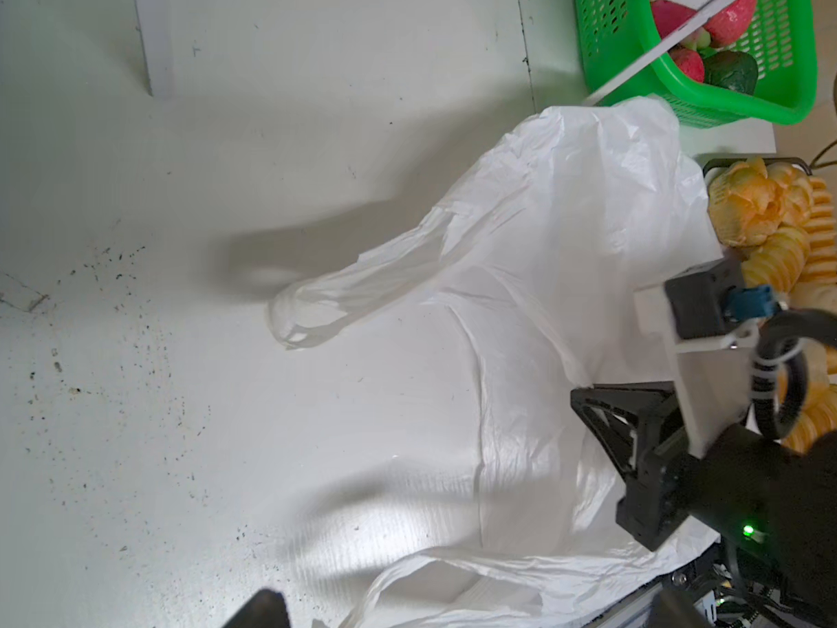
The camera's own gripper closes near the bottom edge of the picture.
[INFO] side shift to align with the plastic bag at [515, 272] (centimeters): right 4.0
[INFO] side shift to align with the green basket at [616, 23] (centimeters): right 12.4
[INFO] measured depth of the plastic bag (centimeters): 36.6
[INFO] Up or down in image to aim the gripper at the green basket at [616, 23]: up
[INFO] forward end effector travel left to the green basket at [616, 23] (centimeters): 38.5
